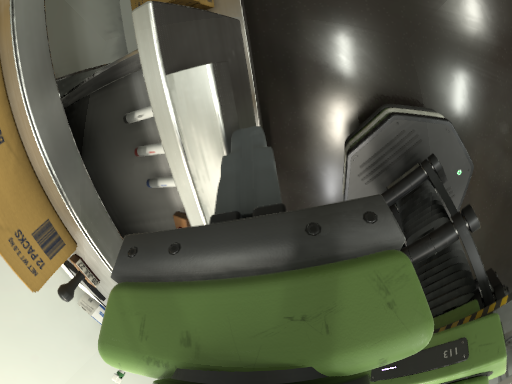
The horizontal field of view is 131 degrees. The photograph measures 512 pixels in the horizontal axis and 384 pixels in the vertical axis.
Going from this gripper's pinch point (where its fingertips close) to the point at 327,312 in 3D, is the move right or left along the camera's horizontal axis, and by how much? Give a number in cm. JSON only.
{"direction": "right", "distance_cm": 1.9}

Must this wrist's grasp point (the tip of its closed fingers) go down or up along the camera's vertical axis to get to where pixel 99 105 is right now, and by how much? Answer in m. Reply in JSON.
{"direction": "up", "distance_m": 0.131}

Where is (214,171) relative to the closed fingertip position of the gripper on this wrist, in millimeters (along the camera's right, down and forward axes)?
(-25, 18, 0)

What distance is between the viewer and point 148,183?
14.41 inches

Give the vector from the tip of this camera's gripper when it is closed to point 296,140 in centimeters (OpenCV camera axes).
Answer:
(19.0, -20.6, 85.1)

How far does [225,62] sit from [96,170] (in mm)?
485

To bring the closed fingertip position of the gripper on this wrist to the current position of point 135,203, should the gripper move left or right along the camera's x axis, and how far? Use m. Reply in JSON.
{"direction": "left", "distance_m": 0.265}

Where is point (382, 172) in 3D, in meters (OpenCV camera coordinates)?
(0.442, -0.068, 0.695)

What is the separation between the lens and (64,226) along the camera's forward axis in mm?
223

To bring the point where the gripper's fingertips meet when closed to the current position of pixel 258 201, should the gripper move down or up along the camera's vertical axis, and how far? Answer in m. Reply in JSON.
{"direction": "down", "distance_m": 0.035}

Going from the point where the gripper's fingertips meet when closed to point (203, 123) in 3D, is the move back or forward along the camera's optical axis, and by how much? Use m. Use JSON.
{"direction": "back", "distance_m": 0.018}

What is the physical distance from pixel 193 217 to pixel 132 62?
17.5 centimetres

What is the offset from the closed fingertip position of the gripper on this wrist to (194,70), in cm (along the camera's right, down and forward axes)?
(-3.2, -3.9, -3.7)

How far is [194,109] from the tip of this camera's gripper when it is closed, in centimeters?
4.5

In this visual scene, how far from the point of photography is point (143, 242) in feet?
0.233

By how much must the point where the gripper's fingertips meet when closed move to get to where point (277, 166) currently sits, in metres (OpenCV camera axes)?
(0.111, -0.096, 0.961)

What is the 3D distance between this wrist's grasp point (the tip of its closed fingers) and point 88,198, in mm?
203

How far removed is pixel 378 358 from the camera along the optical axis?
0.033 metres

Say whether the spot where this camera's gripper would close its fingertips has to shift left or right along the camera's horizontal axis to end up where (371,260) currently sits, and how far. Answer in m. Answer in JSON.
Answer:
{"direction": "right", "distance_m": 0.033}
